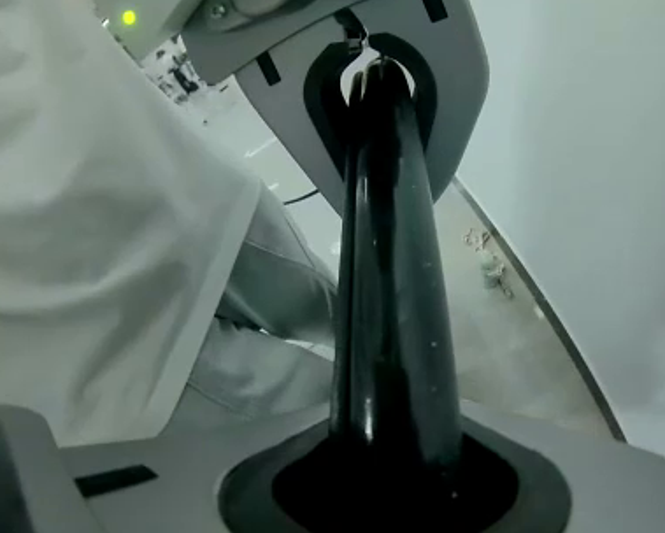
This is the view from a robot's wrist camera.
Of the two, the spot at (453, 295) and the spot at (546, 62), which one is farther back? the spot at (453, 295)
Which is at less depth: the spot at (281, 74) or the spot at (299, 188)? the spot at (281, 74)
how far away is the spot at (604, 88) from the camera in this shot
No need to be exact. approximately 0.21m
is the spot at (529, 397) closer than 2m to the camera
Write 1 for yes and 0 for no. 1
Checking: how far is the spot at (553, 92) from my camera right now? No need to be exact. approximately 0.32m
Between the spot at (299, 188) and the spot at (281, 74), what's the distance? No need to be exact. approximately 1.78m
